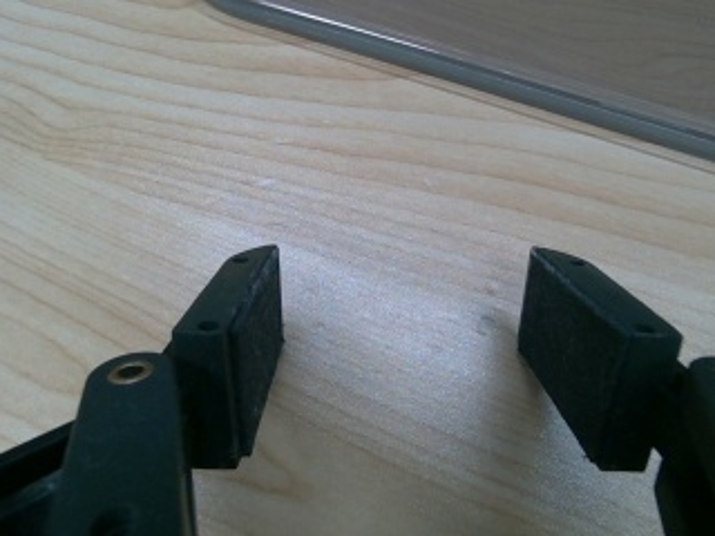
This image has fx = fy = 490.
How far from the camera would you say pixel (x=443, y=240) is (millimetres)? roughly 120mm
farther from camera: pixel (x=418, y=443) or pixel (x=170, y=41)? pixel (x=170, y=41)
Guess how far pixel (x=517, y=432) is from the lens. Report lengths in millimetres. roughly 97mm
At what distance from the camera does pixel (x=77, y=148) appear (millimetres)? roughly 135mm
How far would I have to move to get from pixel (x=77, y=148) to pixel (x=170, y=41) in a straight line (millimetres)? roughly 50mm
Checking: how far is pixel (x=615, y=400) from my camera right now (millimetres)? roughly 63mm
